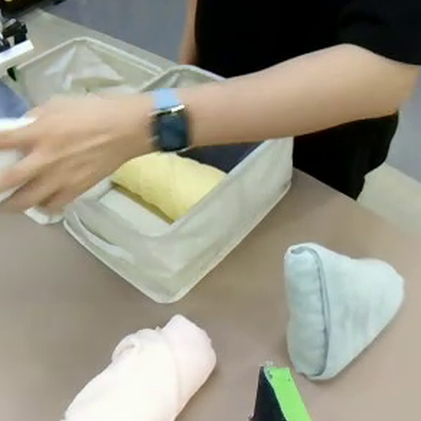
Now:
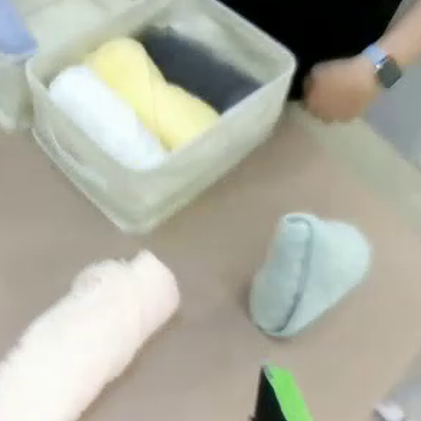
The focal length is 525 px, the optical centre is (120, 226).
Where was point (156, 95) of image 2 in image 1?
[168, 168]
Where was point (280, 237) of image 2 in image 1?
[288, 270]
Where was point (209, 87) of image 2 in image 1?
[220, 156]
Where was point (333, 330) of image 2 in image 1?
[378, 365]
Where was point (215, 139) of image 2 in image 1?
[226, 195]
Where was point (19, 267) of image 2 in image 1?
[62, 348]
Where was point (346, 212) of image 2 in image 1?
[375, 249]
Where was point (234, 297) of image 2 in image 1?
[272, 349]
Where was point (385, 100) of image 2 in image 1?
out of view
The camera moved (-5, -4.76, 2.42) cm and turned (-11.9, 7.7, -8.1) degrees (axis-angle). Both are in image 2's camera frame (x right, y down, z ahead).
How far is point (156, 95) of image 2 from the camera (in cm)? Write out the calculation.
Match in image 1: (168, 168)
Lens distortion: small
With the camera's turn undone = (168, 168) rotated by (11.9, -7.7, 8.1) degrees = (114, 57)
Shift in x = 114 − 156 = -42 px
Pixels from centre = 114 − 120 = -6 px
Depth = (focal length × move right − pixels from centre × move ahead) ÷ shift = (525 × (-5) − (-6) × 2.42) ÷ (-42) = (-2625 − (-14.52)) ÷ (-42) = -2610.48 ÷ (-42) = 62.2 cm
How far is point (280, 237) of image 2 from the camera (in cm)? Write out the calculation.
Match in image 1: (288, 270)
Lens distortion: too large to triangulate
Depth ≈ 44.4 cm
